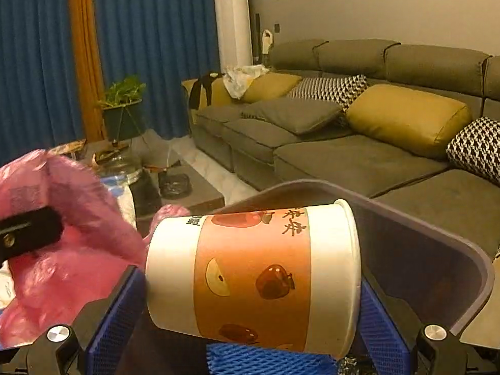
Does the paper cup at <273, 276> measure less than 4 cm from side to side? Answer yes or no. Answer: no
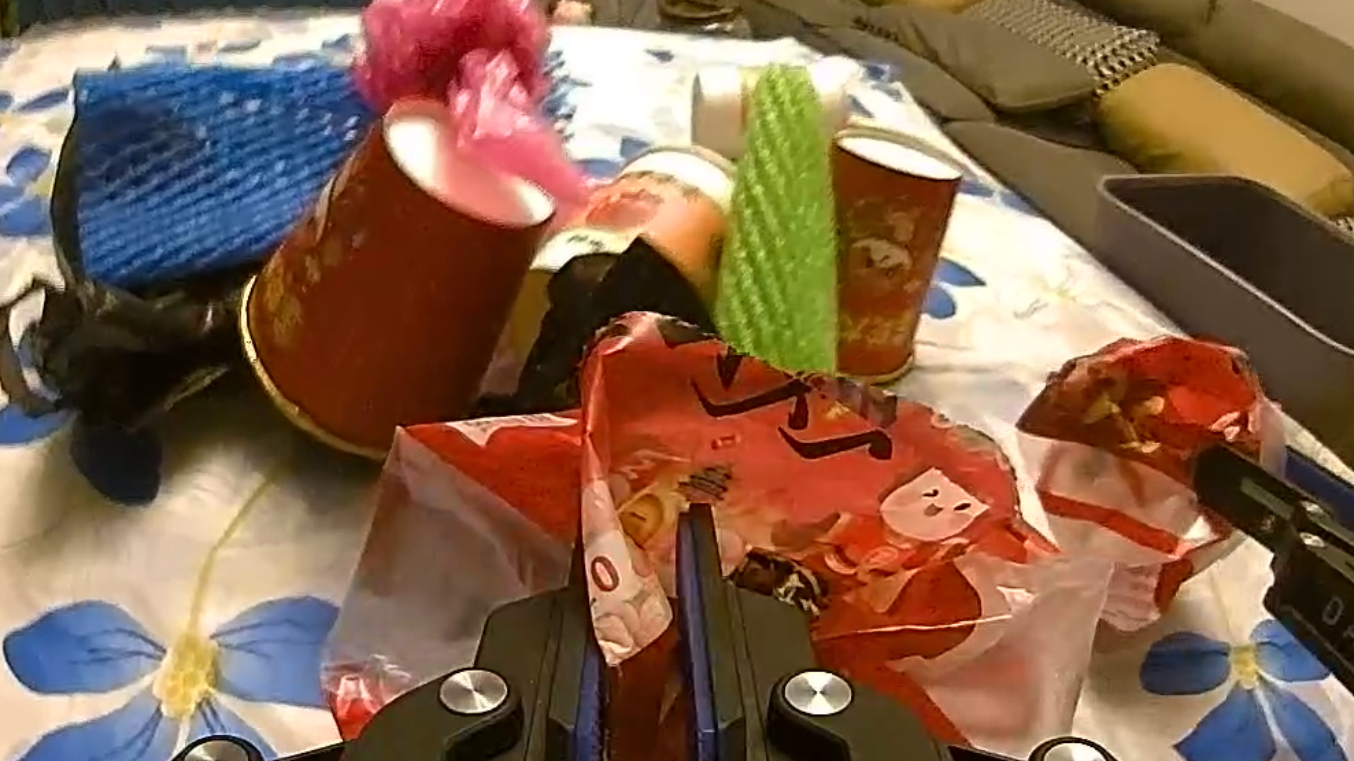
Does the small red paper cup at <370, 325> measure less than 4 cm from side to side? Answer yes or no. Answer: no
